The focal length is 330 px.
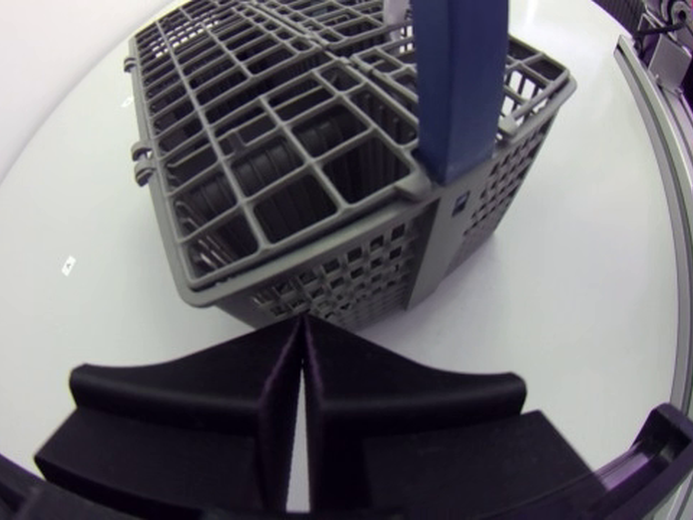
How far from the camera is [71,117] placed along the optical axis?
33.7 centimetres

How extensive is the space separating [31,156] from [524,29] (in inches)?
29.81

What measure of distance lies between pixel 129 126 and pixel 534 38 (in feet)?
1.675

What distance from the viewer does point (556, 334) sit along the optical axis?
0.166m

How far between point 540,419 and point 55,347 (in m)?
0.316

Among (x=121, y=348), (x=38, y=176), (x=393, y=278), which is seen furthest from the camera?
(x=38, y=176)

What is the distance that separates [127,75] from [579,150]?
0.577m

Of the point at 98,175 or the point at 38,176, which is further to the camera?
the point at 38,176

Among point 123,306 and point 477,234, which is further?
point 123,306

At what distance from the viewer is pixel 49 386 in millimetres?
174

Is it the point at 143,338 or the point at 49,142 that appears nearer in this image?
the point at 143,338

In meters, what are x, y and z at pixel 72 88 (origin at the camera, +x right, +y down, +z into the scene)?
(-0.526, -0.329, 0.403)

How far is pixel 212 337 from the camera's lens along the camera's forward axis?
187mm

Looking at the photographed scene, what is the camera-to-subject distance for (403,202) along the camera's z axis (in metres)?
0.085

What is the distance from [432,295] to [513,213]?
0.272 feet

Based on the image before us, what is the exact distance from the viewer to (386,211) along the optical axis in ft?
0.277

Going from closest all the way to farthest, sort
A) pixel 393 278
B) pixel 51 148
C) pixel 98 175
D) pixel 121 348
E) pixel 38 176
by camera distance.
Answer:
pixel 393 278
pixel 121 348
pixel 98 175
pixel 38 176
pixel 51 148

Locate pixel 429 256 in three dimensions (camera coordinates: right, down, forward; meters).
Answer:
(0.032, -0.001, 0.123)

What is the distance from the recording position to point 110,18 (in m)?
0.398

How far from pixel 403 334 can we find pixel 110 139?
37.0cm

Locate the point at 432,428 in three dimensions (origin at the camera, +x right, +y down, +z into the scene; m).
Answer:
(0.013, 0.024, 0.042)

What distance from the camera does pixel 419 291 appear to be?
0.157 meters

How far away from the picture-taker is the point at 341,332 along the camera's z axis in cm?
8.5
